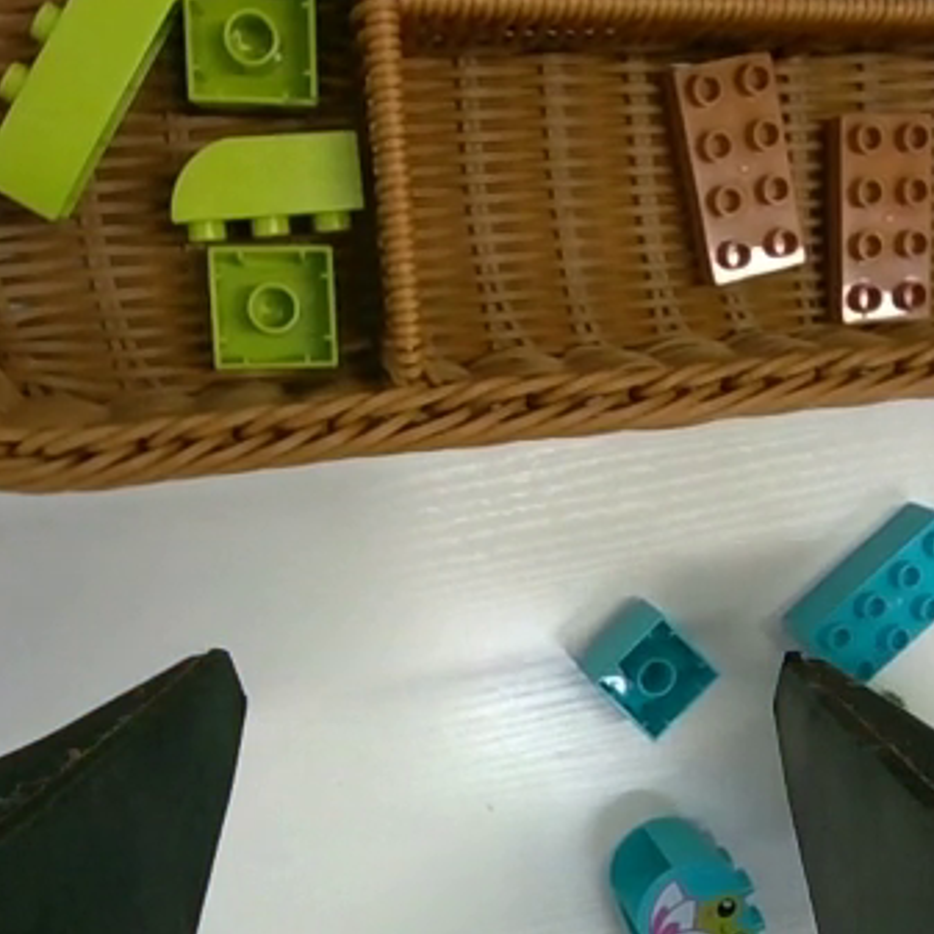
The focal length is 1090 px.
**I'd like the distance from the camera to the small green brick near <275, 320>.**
29.1 centimetres

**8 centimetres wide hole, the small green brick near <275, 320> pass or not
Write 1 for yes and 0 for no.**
1

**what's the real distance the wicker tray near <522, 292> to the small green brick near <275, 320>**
7.6 centimetres

